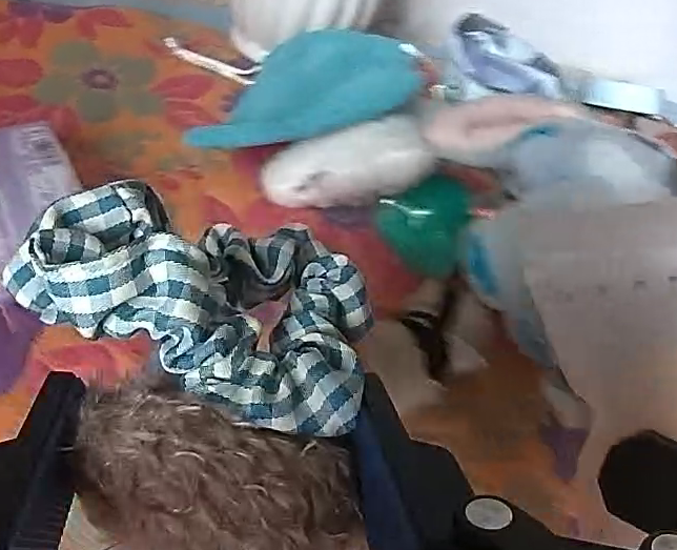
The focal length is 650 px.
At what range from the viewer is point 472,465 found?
0.653 feet

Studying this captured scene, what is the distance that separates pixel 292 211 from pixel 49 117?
0.114 m

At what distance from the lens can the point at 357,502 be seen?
0.104 m

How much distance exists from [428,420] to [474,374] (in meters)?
0.031

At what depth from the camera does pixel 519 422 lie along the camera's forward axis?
21.9cm

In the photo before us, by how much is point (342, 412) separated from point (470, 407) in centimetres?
12.0

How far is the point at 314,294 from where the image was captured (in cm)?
12.8

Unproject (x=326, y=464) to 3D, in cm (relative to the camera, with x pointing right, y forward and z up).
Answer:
(-0.1, 10.4, -3.1)

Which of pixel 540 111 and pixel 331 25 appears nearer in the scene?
pixel 540 111

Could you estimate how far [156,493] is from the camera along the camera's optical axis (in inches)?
3.66

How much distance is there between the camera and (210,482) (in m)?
0.095

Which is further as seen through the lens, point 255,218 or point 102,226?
point 255,218

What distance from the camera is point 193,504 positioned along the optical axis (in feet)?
0.304

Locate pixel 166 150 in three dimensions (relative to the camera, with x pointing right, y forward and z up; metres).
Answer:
(-0.072, 0.264, 0.053)

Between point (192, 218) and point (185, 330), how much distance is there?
13.9 centimetres

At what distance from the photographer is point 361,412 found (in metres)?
0.109

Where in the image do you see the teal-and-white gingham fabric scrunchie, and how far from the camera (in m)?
(204, 304), 0.110 m

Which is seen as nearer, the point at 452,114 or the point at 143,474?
the point at 143,474

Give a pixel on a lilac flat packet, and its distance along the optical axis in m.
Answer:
[11,176], 0.193 m
